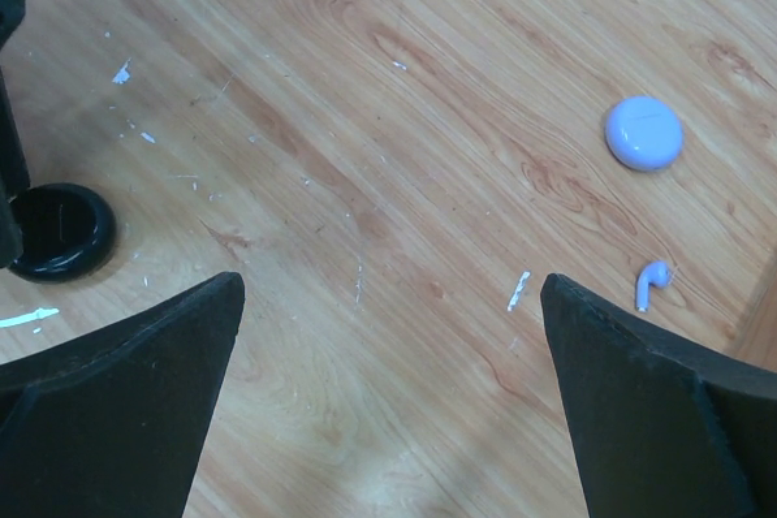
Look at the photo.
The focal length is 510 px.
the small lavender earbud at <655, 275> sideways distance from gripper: right by 14.9 centimeters
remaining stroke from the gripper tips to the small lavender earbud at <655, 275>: 8.6 centimeters
